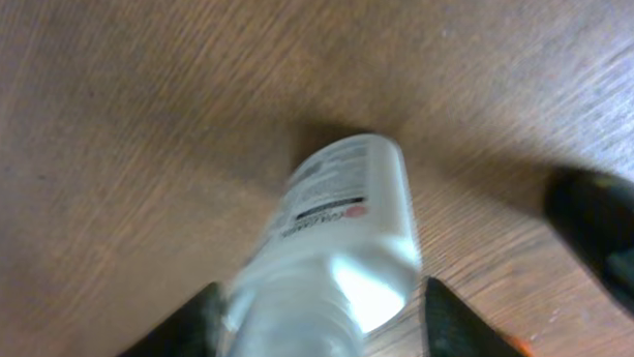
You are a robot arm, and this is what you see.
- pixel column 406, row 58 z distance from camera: 14.8cm
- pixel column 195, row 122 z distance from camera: 17.6cm
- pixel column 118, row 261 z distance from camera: 23.0cm
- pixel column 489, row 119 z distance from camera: 15.3cm
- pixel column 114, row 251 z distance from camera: 22.7cm
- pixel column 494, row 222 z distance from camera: 17.5cm
